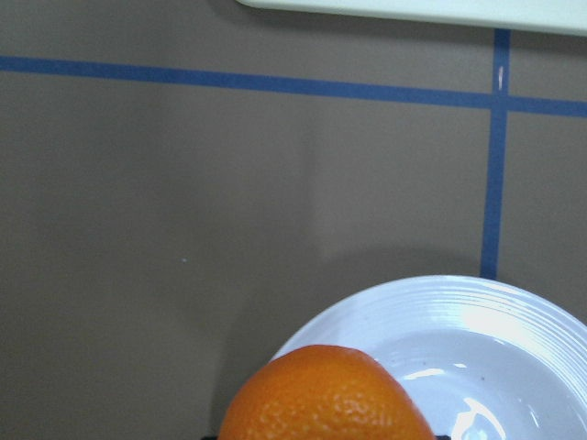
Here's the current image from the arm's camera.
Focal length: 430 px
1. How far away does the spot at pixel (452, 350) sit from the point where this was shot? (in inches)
Around 9.0in
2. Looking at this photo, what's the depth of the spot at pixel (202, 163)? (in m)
Around 0.264m
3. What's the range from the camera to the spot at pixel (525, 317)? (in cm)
Around 21.9cm
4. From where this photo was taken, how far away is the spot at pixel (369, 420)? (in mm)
Around 149mm
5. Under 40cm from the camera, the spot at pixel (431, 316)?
Yes
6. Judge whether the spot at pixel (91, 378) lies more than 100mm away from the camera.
Yes
